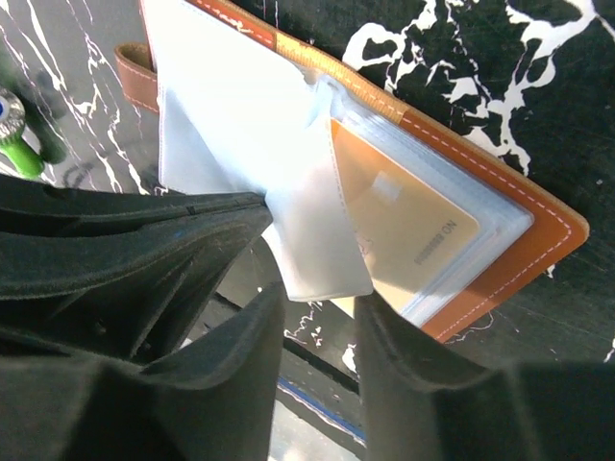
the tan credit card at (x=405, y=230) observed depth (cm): 13.0
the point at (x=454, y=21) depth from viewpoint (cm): 9.5
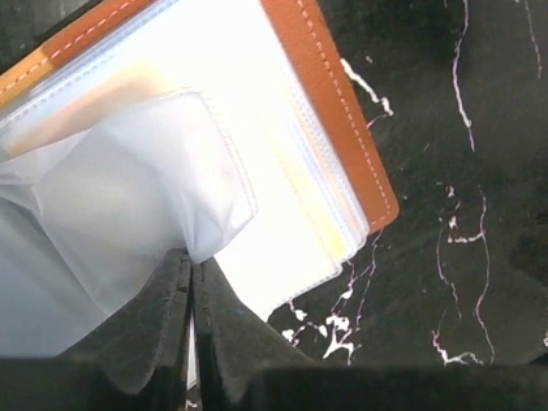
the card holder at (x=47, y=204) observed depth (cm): 12.4
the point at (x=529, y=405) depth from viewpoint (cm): 3.5
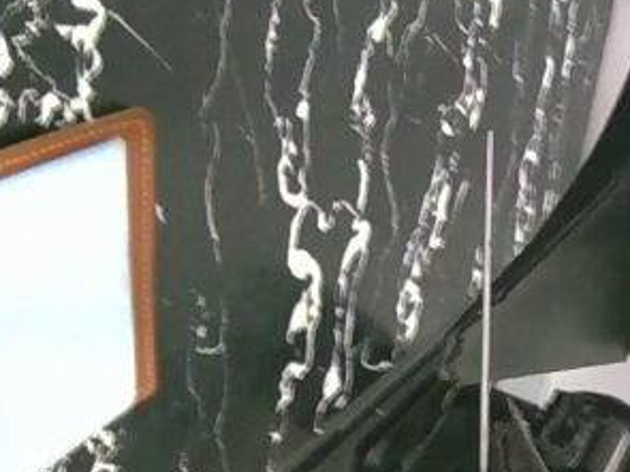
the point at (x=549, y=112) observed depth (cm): 62.0
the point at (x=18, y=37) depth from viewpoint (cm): 25.4
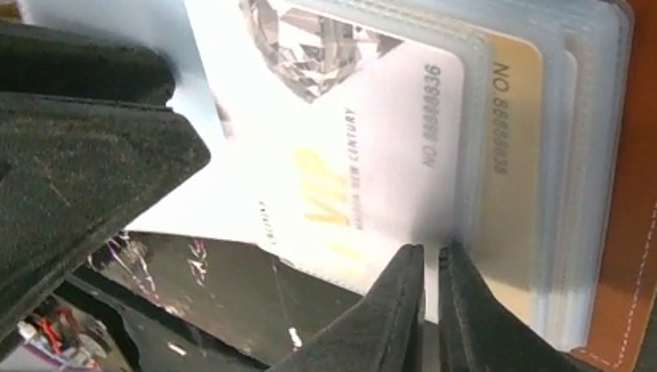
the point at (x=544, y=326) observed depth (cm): 14.4
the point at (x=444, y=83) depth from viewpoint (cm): 11.0
